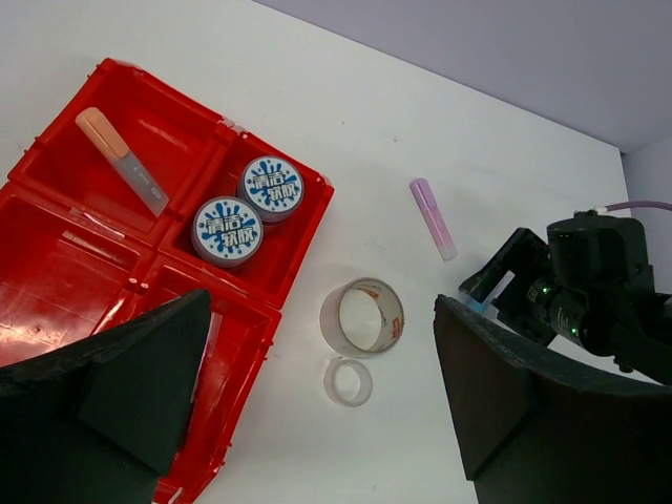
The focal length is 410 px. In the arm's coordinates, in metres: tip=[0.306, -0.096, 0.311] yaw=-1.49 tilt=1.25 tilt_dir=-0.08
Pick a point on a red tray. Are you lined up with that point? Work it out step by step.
Red tray: at (76, 226)
Going straight down, the gripper lands at: (202, 361)
Offset right in the image ≈ -0.118 m
Offset up in the image ≈ 0.095 m
Image right, in the arm's axes = (cos(yaw), sin(yaw)) = (cos(-1.49), sin(-1.49)) = (0.081, -0.997)
Image up, in the arm's axes = (-sin(yaw), cos(yaw)) = (0.997, 0.081)
Move = offset right × image right + offset up × image up = -0.118 × (0.081, -0.997) + 0.095 × (0.997, 0.081) = (0.085, 0.125) m
Target = tip + move = (0.306, -0.096) + (0.085, 0.125) = (0.391, 0.029) m
Length of the move = √(0.085² + 0.125²) = 0.151 m
Lined up (within 0.02 m)? 0.151 ≥ 0.02, so no
